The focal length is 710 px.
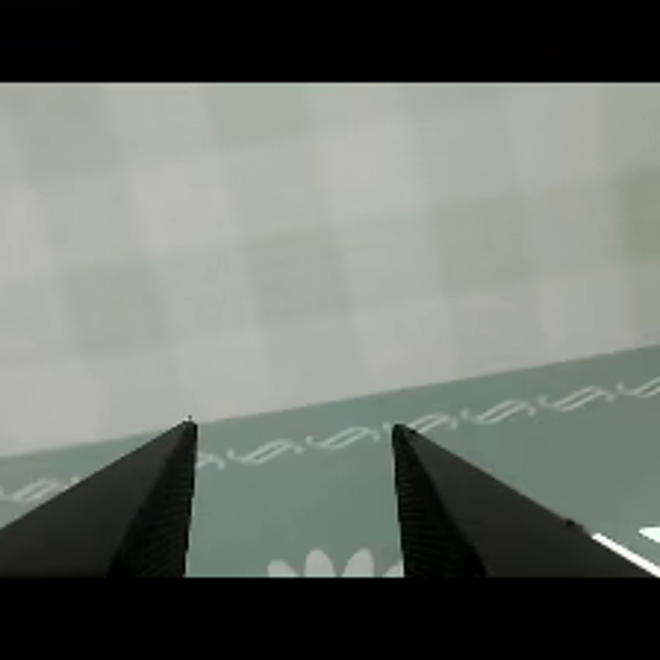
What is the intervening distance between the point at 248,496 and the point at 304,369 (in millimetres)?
64

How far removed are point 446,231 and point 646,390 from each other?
0.383ft

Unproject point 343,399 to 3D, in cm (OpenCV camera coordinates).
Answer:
(1.6, 2.5, 31.2)

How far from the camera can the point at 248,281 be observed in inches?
11.82

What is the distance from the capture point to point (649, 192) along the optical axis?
11.76 inches

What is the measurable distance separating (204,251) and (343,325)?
0.219 feet

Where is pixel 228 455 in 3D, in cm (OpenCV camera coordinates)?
(-3.5, 5.1, 31.6)

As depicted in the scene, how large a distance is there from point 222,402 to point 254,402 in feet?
0.047

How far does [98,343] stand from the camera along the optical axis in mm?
303

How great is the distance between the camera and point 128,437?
12.31 inches

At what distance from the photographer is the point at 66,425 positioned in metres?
0.311

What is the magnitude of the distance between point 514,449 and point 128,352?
0.580 ft

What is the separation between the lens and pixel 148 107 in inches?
11.24

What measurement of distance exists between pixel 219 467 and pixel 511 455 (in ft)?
0.432

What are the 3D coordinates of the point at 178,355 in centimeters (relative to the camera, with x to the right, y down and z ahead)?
(-5.6, 0.6, 30.6)

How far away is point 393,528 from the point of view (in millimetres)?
326

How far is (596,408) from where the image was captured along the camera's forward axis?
1.040 feet

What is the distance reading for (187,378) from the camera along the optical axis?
1.011ft
